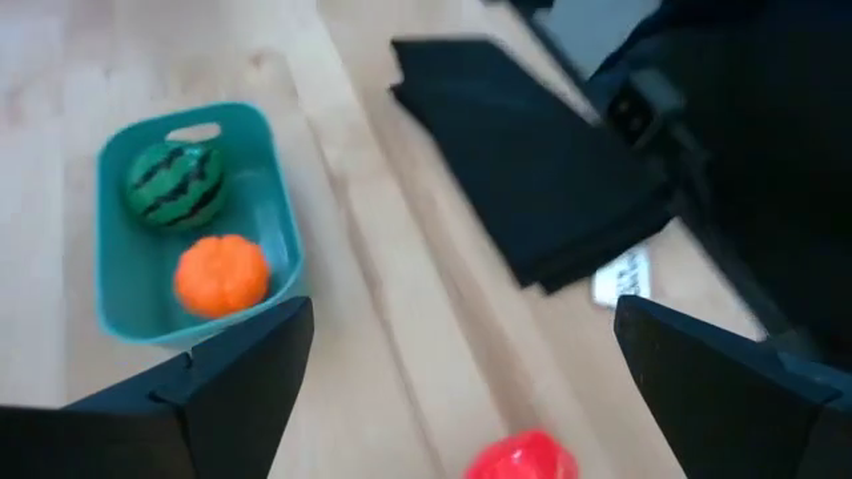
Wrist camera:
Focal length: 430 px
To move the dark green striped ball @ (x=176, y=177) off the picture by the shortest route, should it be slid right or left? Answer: left
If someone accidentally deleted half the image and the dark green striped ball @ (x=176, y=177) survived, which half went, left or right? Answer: right
